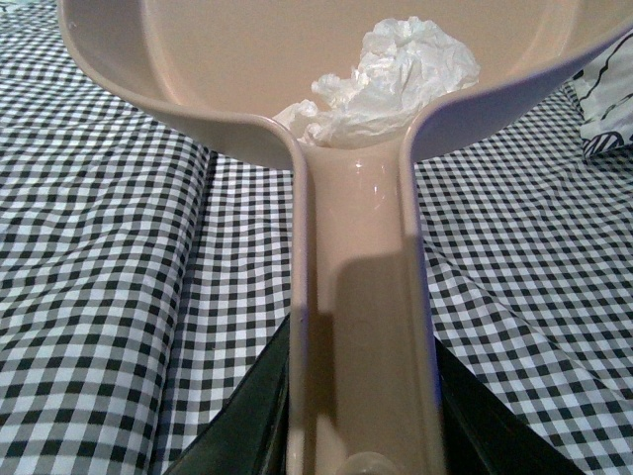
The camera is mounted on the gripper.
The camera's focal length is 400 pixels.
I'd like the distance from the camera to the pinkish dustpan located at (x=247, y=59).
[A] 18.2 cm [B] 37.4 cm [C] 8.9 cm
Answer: [A]
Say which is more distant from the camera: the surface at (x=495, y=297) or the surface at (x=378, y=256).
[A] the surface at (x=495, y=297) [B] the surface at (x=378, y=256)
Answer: [A]
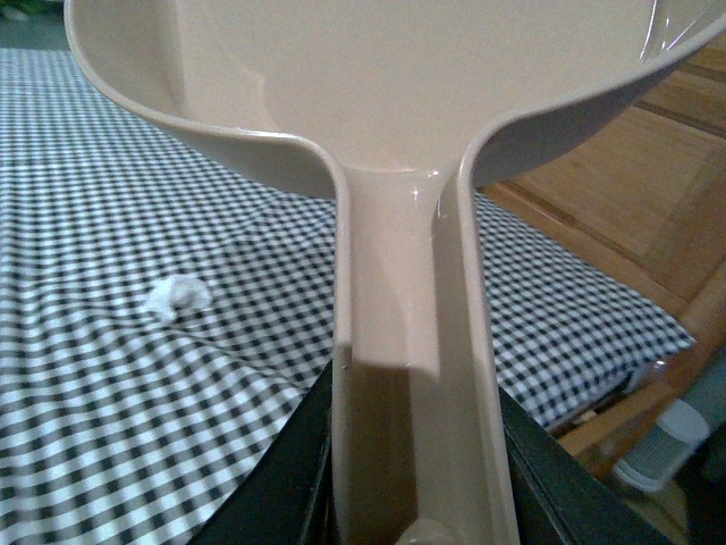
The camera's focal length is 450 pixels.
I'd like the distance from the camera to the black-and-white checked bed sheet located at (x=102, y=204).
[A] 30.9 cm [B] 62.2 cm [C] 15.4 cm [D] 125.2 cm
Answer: [B]
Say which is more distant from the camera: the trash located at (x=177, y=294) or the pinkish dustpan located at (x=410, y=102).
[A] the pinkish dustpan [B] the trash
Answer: [B]
